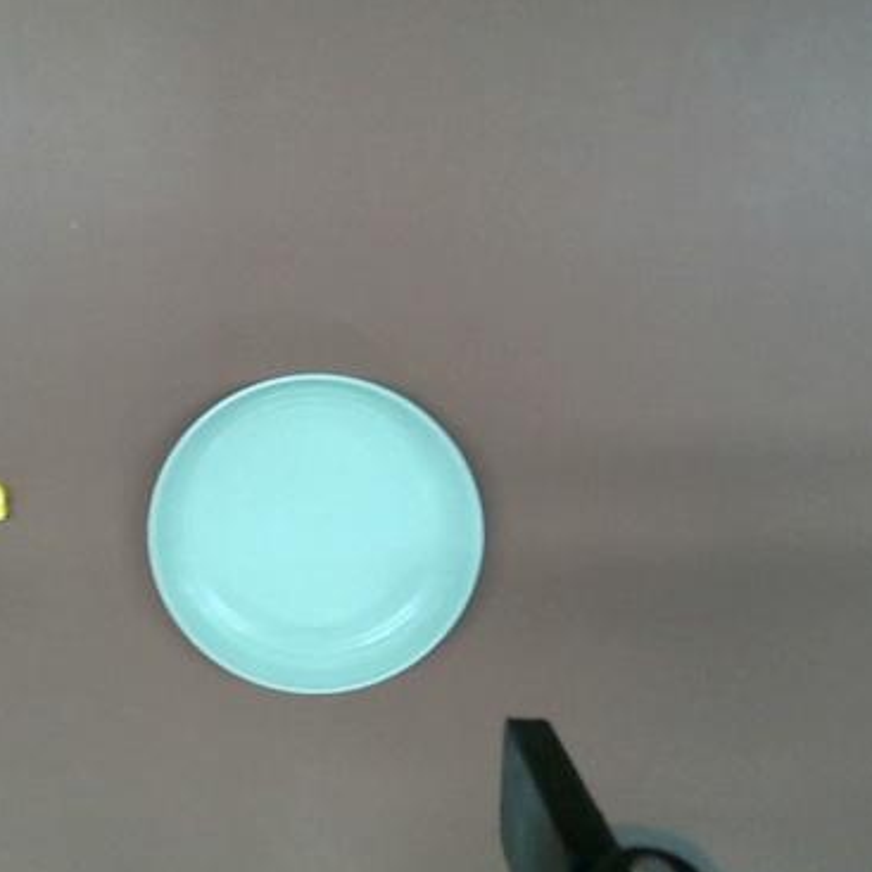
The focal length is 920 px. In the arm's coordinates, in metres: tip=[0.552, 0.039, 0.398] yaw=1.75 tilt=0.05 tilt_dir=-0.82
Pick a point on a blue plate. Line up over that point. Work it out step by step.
Blue plate: at (319, 519)
Going straight down, the gripper lands at: (301, 409)
Gap right in the picture ≈ 0.010 m
Gap up in the picture ≈ -0.069 m
Picture right, in the arm's axes = (cos(yaw), sin(yaw)) = (cos(1.75), sin(1.75)) = (-0.178, 0.984)
Picture up, in the arm's axes = (-sin(yaw), cos(yaw)) = (-0.984, -0.178)
Move = gap right × picture right + gap up × picture up = 0.010 × (-0.178, 0.984) + (-0.069) × (-0.984, -0.178) = (0.066, 0.022) m
New position = tip + move = (0.552, 0.039) + (0.066, 0.022) = (0.618, 0.061) m
Length of the move = √(0.066² + 0.022²) = 0.070 m
Lined up before the move (within 0.02 m)? 0.070 ≥ 0.02, so no
